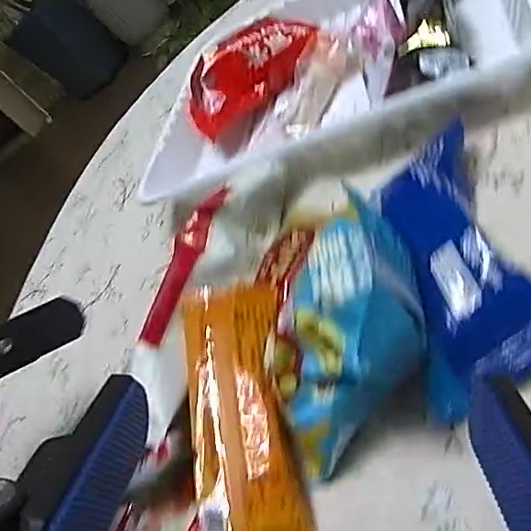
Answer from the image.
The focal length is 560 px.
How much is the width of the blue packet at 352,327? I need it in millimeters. Around 48 millimetres across.
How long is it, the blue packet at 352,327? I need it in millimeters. It comes to about 72 millimetres.
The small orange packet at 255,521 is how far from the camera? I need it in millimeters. About 185 millimetres from the camera.
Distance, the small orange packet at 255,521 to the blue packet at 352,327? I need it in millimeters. 83 millimetres
